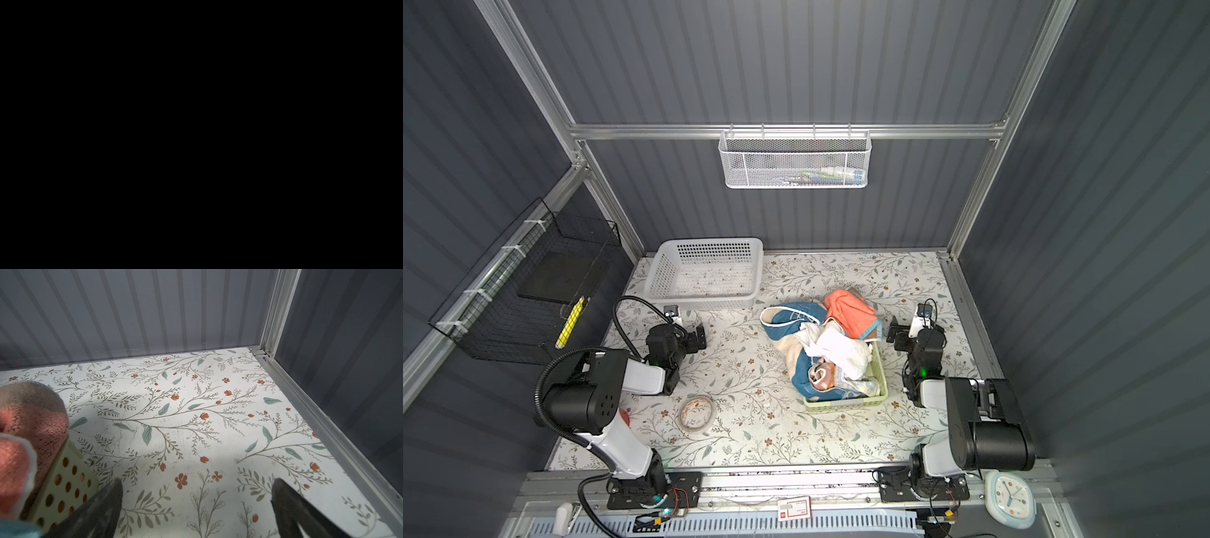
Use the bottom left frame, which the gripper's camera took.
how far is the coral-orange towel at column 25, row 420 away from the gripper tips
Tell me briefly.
0.139 m from the fingertips.
